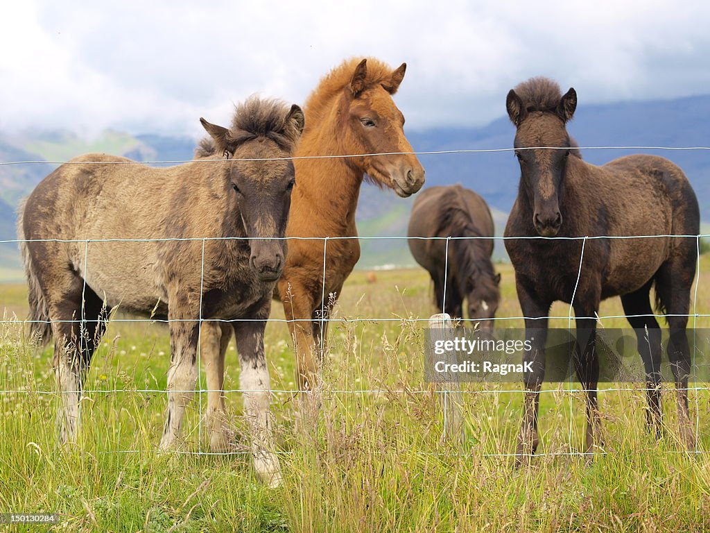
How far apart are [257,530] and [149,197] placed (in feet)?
10.1

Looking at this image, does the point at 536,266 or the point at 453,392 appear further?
the point at 536,266

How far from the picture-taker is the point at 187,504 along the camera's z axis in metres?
3.71

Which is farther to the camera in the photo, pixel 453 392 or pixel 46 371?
pixel 46 371

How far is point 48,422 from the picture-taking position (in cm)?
425

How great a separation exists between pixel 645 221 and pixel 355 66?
2.84m

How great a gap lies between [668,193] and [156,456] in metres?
5.00

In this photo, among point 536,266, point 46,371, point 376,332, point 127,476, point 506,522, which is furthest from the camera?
point 376,332

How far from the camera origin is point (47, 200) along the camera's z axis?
5.96 metres

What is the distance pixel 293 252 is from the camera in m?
5.71

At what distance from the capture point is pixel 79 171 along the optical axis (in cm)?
609

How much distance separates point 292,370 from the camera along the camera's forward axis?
8453 millimetres

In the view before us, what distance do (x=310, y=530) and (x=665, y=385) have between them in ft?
8.53

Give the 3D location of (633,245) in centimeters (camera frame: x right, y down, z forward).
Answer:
(229, -17, 587)

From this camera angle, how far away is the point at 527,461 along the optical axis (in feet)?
12.3

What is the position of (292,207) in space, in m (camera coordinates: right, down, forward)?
(-0.52, -0.50, 6.02)

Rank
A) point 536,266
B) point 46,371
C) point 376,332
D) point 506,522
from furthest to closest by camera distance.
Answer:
1. point 376,332
2. point 46,371
3. point 536,266
4. point 506,522

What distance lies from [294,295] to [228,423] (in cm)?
173

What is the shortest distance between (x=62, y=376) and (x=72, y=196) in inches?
61.2

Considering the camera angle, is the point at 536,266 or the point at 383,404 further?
the point at 536,266

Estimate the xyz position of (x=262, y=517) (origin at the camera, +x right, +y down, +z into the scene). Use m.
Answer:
(-0.48, 1.29, 3.66)

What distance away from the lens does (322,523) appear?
3.36 metres

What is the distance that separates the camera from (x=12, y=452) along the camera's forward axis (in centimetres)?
410
